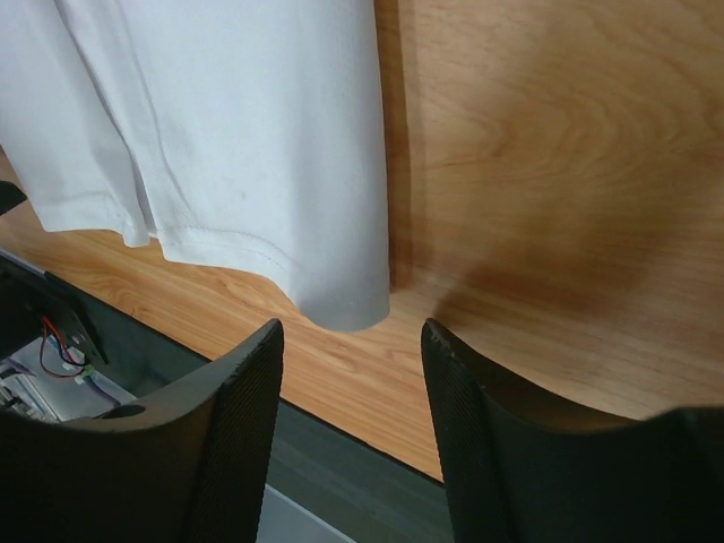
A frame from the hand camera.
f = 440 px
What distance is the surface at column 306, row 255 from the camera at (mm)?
142 millimeters

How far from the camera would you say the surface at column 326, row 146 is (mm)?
120 millimeters

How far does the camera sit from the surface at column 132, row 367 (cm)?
36.3 centimeters

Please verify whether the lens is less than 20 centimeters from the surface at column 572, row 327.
yes

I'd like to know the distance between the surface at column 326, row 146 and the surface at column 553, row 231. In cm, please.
6.3 centimeters

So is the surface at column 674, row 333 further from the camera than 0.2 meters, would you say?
no

